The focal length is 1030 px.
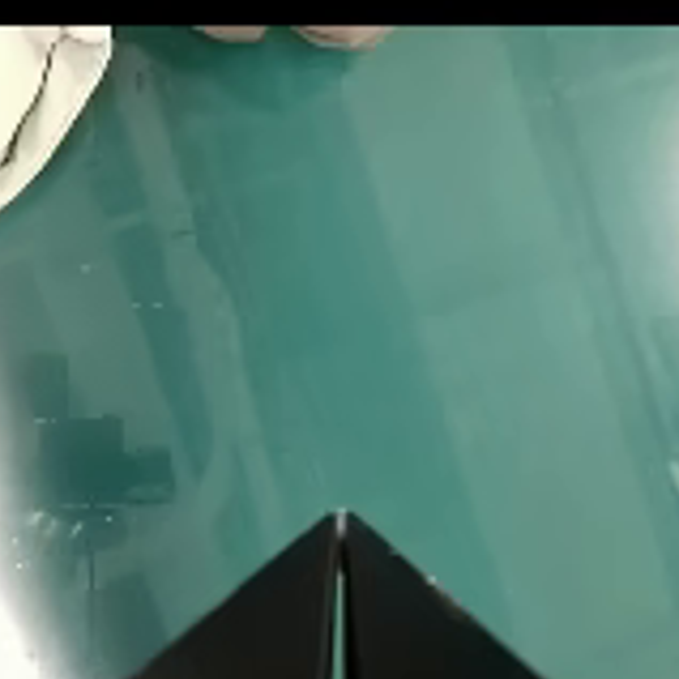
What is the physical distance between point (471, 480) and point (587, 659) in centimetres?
9.4

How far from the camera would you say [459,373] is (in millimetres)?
428

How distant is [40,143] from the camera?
0.357 meters

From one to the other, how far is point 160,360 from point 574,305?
0.177 metres

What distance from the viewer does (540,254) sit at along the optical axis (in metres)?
0.441

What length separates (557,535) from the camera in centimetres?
43.3

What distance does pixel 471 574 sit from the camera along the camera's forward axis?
16.65 inches

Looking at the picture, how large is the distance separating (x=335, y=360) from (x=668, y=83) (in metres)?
0.196

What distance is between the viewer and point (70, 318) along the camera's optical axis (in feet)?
1.302

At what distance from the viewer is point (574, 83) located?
45.1cm

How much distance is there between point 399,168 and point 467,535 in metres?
0.155

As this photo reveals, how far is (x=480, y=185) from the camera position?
1.436 ft

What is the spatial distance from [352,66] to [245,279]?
99 millimetres

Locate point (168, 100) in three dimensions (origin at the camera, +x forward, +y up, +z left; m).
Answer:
(0.411, 0.094, 0.067)

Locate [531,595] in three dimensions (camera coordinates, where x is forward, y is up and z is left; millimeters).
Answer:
(428, -108, -81)

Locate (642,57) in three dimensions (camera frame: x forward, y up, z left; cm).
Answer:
(45.8, 12.4, -13.3)

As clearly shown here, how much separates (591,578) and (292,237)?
0.633 ft

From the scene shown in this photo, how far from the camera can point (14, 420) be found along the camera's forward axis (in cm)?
39.0
